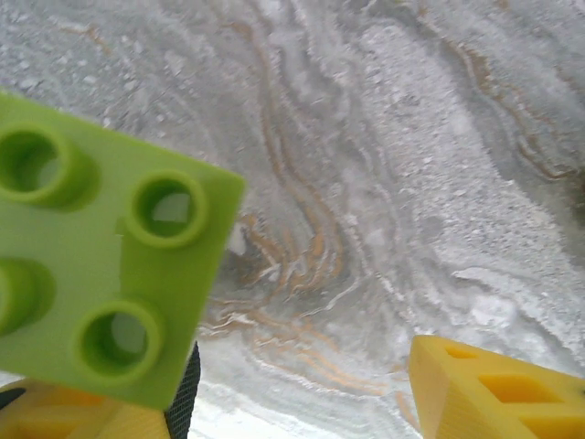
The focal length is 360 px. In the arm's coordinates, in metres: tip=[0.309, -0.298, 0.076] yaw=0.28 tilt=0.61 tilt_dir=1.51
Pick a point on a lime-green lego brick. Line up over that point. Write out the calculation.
Lime-green lego brick: pixel (101, 248)
Where the gripper would land: (269, 320)
Offset right in the image ~ -0.037 m
Offset up in the image ~ 0.025 m
Image right, in the arm's axes = (cos(yaw), sin(yaw)) = (cos(0.28), sin(0.28)) = (0.961, 0.276)
Image up, in the arm's axes = (-sin(yaw), cos(yaw)) = (-0.276, 0.961)
Move = offset right * image right + offset up * image up = -0.037 * (0.961, 0.276) + 0.025 * (-0.276, 0.961) = (-0.042, 0.014) m
Target = tip + move = (0.309, -0.298) + (-0.042, 0.014) = (0.267, -0.284) m
Length of the move = sqrt((-0.042)**2 + 0.014**2) = 0.044 m
Lined up to begin with (within 0.02 m)? 0.044 >= 0.02, so no
